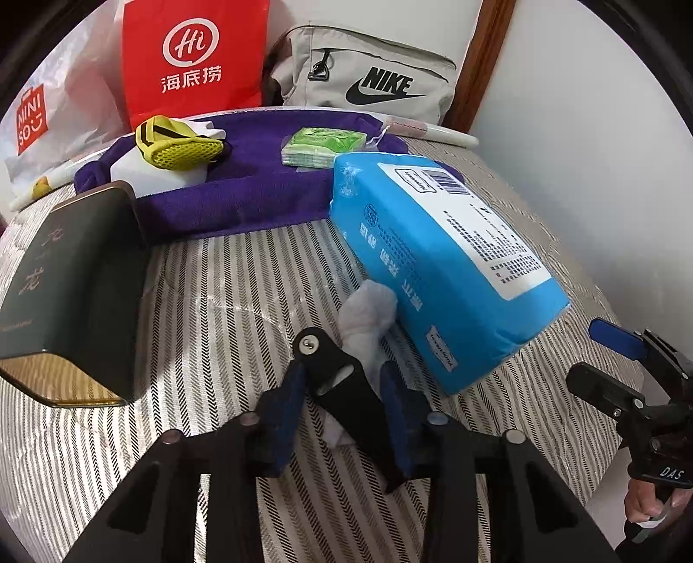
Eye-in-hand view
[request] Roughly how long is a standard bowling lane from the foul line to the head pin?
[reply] It is about 18.3 metres, or 60 feet.
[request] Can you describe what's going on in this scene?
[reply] A dark gripper is reaching over a surface covered in striped fabric, with a few packages and a fabric-like container holding small items on it. Some bags stand along the back, and part of another gripper with a hand on it shows at the right edge.
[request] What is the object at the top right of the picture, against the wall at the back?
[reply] It is a light grey Nike bag with a black logo.
[request] What is the direct line distance between the spot at pixel 195,458 and the blue pack located at 438,277 (millimeters)? Just the number.
[reply] 115
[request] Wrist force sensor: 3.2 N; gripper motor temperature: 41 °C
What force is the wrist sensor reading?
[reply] The wrist force sensor reads 3.2 N.
